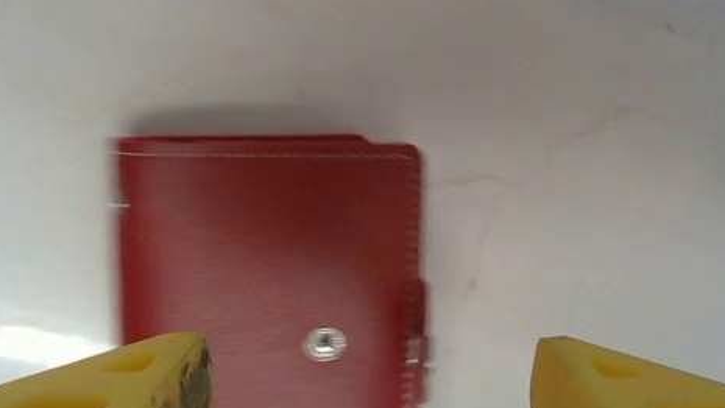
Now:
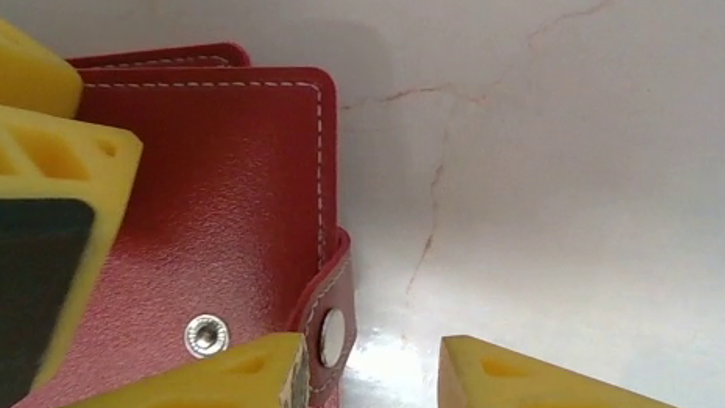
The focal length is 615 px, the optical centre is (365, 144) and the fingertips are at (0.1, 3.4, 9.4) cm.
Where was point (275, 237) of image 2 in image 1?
[379, 267]
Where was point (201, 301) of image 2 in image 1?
[324, 316]
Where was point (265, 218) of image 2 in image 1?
[372, 253]
